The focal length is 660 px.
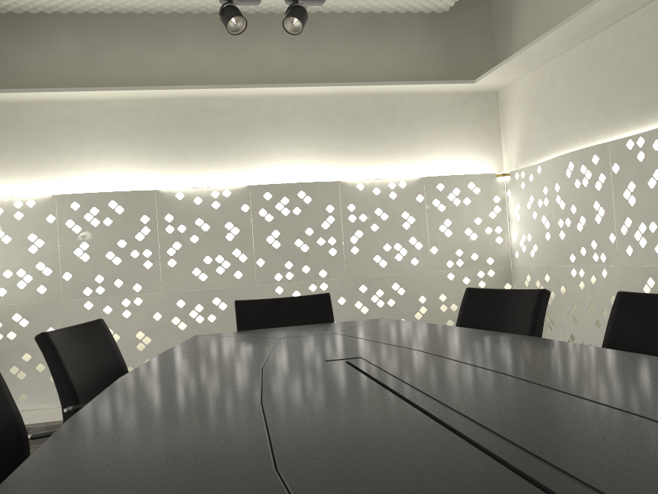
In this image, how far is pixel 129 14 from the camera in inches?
169

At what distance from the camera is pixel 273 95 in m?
4.42

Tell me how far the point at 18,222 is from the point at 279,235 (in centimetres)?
160

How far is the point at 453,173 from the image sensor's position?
4.70 metres

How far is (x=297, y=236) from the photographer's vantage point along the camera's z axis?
4.32m

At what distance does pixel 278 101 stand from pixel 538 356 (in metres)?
3.32

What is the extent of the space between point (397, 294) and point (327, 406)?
3.33 m

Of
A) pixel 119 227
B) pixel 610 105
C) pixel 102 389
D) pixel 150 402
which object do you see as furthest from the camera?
pixel 119 227

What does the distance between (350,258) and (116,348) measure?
7.63 feet

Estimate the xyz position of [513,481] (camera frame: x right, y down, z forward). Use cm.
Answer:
(20, 26, 72)

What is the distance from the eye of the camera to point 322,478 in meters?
0.77

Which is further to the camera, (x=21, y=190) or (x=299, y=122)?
(x=299, y=122)

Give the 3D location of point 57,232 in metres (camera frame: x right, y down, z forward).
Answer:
(-1.67, -0.09, 4.03)

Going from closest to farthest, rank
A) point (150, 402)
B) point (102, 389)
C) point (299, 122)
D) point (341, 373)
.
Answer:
point (150, 402), point (341, 373), point (102, 389), point (299, 122)

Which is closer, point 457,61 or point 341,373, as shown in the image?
point 341,373

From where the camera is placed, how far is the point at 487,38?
188 inches

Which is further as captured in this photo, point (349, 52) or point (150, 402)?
point (349, 52)

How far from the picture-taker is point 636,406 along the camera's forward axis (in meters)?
1.00

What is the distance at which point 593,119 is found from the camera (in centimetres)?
369

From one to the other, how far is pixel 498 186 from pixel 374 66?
3.95 ft

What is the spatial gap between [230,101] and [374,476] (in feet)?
12.8

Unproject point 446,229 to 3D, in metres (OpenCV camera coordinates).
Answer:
(0.81, -0.12, 4.53)

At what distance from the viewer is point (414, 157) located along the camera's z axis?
465 cm
